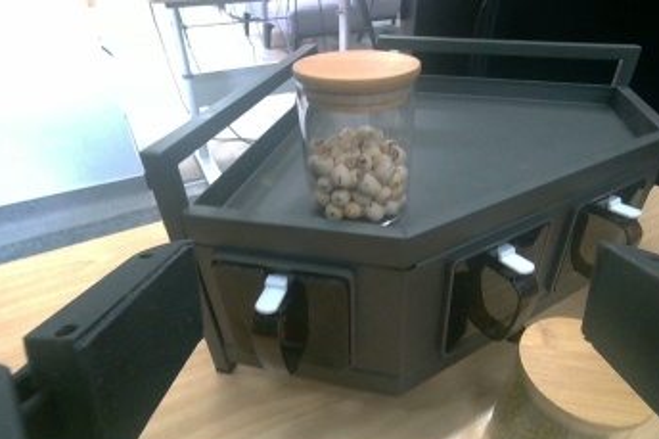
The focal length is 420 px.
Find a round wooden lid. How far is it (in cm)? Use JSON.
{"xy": [581, 392], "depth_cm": 20.6}
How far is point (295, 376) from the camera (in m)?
0.310
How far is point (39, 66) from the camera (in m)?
1.308
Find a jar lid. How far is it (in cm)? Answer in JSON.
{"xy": [361, 79], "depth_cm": 19.1}
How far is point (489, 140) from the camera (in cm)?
34.7
